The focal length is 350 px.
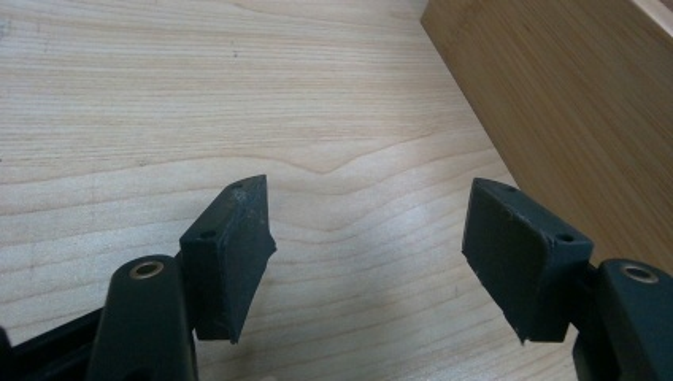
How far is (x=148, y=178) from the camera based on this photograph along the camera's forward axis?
124 millimetres

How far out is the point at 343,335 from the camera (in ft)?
0.36

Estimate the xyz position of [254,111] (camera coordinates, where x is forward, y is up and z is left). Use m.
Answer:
(0.149, 0.034, 0.035)

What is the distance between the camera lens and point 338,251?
0.408 feet

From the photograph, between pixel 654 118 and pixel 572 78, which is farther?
pixel 572 78

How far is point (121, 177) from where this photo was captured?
122 millimetres

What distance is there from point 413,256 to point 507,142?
0.255ft

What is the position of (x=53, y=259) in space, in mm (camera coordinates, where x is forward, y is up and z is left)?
(104, -21, 86)

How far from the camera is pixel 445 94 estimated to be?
0.595ft

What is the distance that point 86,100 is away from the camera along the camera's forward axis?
5.31 inches

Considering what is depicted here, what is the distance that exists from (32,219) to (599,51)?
197mm

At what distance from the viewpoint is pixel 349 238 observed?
12.8 centimetres

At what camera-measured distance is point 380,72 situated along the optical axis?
18.0 cm

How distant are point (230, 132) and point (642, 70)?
145 mm

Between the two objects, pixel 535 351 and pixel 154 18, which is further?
pixel 154 18

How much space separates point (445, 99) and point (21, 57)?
0.19 meters

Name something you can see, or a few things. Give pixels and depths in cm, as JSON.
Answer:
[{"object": "box wall", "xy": [572, 119], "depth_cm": 13.2}]

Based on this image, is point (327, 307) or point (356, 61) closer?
point (327, 307)
